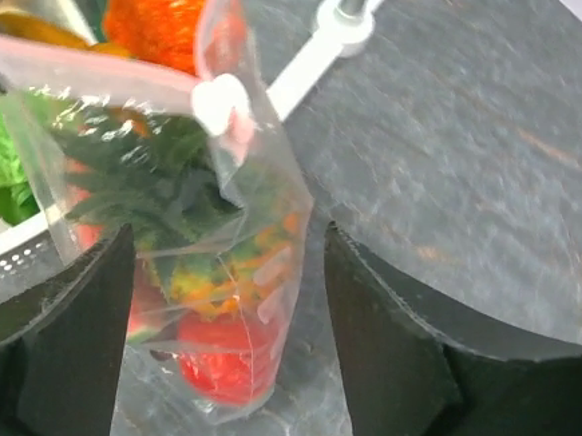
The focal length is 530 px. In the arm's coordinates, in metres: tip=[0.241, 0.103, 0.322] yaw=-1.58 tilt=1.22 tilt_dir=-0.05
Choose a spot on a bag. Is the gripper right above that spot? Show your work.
Bag: at (147, 127)
Going straight down, the gripper lands at: (189, 325)
Error right in the image ≈ -0.026 m
Error up in the image ≈ 0.043 m
Image right, in the arm's axes = (cos(yaw), sin(yaw)) = (cos(-1.58), sin(-1.58)) = (-0.009, -1.000)
Image up, in the arm's axes = (-sin(yaw), cos(yaw)) = (1.000, -0.009)
Move = error right · image right + error up · image up = -0.026 · (-0.009, -1.000) + 0.043 · (1.000, -0.009) = (0.043, 0.026) m
Target = tip + move = (0.241, 0.103) + (0.043, 0.026) = (0.284, 0.129) m
Length of the move = √(0.043² + 0.026²) = 0.050 m
Lined up (within 0.02 m)? 0.050 ≥ 0.02, so no
